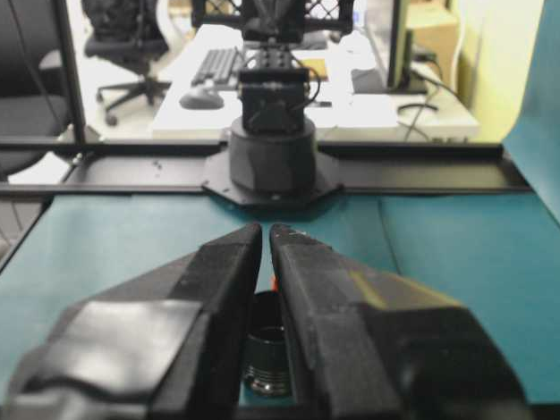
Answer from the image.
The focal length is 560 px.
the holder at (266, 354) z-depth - 45 cm
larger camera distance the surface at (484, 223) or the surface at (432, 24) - the surface at (432, 24)
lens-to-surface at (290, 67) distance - 70 cm
